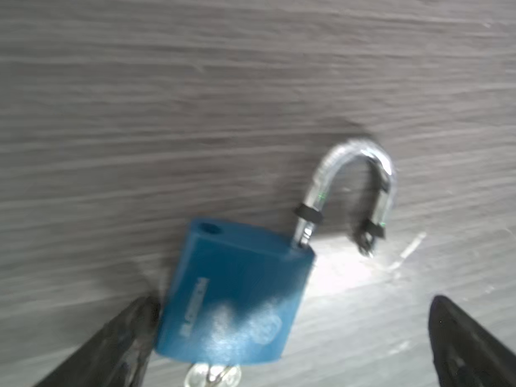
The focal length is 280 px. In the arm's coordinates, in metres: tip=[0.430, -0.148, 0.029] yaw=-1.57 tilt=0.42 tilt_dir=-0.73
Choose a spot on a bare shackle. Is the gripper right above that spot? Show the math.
Bare shackle: at (360, 147)
Where the gripper would land: (285, 313)
Gap right in the image ≈ 0.034 m
Gap up in the image ≈ 0.050 m
Image right, in the arm's axes = (cos(yaw), sin(yaw)) = (cos(-1.57), sin(-1.57)) = (0.001, -1.000)
Image up, in the arm's axes = (-sin(yaw), cos(yaw)) = (1.000, 0.001)
Move = gap right × image right + gap up × image up = 0.034 × (0.001, -1.000) + 0.050 × (1.000, 0.001) = (0.050, -0.034) m
New position = tip + move = (0.430, -0.148) + (0.050, -0.034) = (0.480, -0.182) m
Distance to move = √(0.050² + (-0.034)²) = 0.060 m
Lined up (within 0.02 m)? 0.060 ≥ 0.02, so no
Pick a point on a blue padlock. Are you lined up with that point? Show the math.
Blue padlock: at (243, 271)
Where the gripper would land: (285, 313)
Gap right in the image ≈ -0.014 m
Gap up in the image ≈ 0.017 m
Image right, in the arm's axes = (cos(yaw), sin(yaw)) = (cos(-1.57), sin(-1.57)) = (0.001, -1.000)
Image up, in the arm's axes = (-sin(yaw), cos(yaw)) = (1.000, 0.001)
Move = gap right × image right + gap up × image up = -0.014 × (0.001, -1.000) + 0.017 × (1.000, 0.001) = (0.017, 0.014) m
New position = tip + move = (0.430, -0.148) + (0.017, 0.014) = (0.447, -0.134) m
Distance to move = √(0.017² + 0.014²) = 0.022 m
Lined up (within 0.02 m)? 0.022 ≥ 0.02, so no
